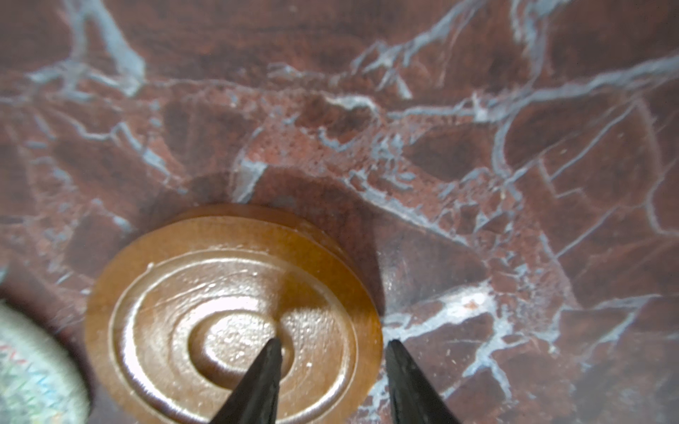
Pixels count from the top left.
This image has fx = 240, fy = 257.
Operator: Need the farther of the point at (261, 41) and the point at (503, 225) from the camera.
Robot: The point at (503, 225)
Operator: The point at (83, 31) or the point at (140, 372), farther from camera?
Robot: The point at (140, 372)
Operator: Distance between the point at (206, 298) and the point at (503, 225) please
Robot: 11.1 centimeters
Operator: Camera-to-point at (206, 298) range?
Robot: 8.2 centimeters
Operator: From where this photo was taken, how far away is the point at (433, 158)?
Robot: 8.1 centimeters
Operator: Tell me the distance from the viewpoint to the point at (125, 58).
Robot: 6.7 centimeters
